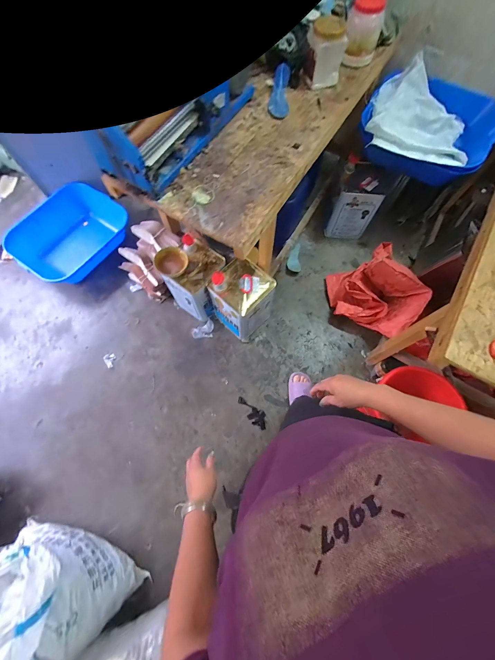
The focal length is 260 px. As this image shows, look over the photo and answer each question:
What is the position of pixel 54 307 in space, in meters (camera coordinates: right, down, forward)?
(-1.134, -0.135, 1.554)

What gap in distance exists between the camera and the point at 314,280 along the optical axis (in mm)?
1611

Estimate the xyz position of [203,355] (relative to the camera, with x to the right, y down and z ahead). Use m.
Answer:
(-0.239, 0.139, 1.431)

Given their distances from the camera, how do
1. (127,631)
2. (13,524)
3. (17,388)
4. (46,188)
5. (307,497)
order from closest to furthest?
1. (307,497)
2. (127,631)
3. (13,524)
4. (17,388)
5. (46,188)

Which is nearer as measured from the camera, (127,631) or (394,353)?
(127,631)

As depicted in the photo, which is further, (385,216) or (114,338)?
(385,216)

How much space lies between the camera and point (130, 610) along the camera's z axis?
3.410ft

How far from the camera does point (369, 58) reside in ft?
3.920

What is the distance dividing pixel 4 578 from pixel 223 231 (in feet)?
4.437

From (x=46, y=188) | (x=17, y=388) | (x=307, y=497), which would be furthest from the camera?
(x=46, y=188)

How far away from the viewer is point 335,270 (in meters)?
1.636

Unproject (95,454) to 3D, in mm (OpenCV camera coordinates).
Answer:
(-731, 598, 1269)

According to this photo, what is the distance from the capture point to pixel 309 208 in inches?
66.48

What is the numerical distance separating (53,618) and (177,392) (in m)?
0.839

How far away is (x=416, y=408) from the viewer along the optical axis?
44.2 centimetres

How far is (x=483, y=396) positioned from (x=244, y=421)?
105.7 centimetres

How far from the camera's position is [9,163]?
187.5 cm

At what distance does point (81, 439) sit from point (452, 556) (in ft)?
5.016

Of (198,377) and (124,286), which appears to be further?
(124,286)

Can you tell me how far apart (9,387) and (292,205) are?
1.789m

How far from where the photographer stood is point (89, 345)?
1.455 meters

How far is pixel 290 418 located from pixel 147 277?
100.3cm

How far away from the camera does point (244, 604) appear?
0.177 m
